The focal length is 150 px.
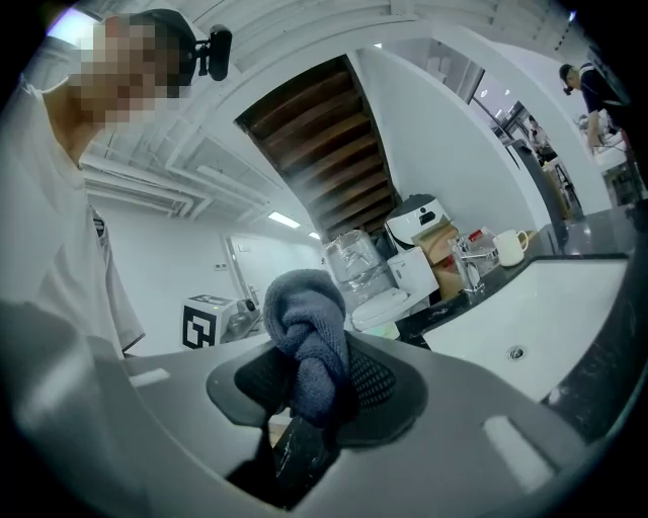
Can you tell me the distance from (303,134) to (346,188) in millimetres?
923

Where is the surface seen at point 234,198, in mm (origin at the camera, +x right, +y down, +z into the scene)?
(-1335, -855, 2080)

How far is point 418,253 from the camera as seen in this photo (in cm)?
94.7

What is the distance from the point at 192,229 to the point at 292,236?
2778 millimetres

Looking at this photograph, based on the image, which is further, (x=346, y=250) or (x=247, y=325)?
(x=346, y=250)

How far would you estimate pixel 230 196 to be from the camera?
199.9 cm

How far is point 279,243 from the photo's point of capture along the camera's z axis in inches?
140.46

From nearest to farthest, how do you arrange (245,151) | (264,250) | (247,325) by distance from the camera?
(247,325) → (245,151) → (264,250)

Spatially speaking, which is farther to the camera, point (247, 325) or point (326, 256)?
point (326, 256)

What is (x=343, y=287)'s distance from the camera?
1499 millimetres

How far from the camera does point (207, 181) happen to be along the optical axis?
4.525ft

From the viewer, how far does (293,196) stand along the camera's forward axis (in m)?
2.676

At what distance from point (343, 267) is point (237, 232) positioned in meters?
2.005

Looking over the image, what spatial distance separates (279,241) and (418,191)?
9.899 feet

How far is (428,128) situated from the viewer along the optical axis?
0.843 m

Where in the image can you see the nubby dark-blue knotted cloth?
(303, 315)

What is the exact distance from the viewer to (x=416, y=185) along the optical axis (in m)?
1.513

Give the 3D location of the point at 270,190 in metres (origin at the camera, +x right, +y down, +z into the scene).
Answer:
(-0.863, -1.086, 2.414)
